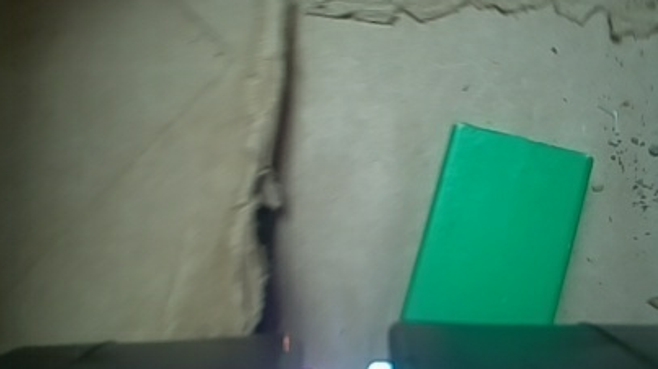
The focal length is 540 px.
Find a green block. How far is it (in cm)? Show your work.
Pixel: (508, 198)
Endpoints: (427, 219), (568, 256)
Apparent span = √((568 - 427)² + (256 - 219)²) = 146 px
Actual span ≈ 2.8 cm
Distance = focal length · actual span / apparent span = 540 · 2.8 / 146 = 10.4 cm
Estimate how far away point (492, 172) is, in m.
0.108
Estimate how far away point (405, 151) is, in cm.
12.2
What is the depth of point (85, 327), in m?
0.127
